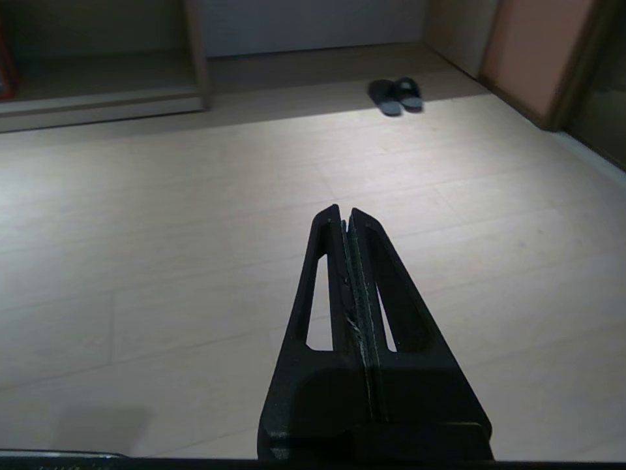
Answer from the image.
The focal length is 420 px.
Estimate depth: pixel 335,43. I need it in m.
2.11 m
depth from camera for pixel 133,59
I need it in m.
1.76 m
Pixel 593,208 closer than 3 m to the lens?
yes
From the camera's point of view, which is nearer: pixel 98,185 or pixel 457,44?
pixel 98,185
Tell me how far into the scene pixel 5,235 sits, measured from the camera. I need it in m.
1.08 m
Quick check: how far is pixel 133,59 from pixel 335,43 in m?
0.96 m
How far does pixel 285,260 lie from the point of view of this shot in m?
1.04 m
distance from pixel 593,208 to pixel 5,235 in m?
1.61 m
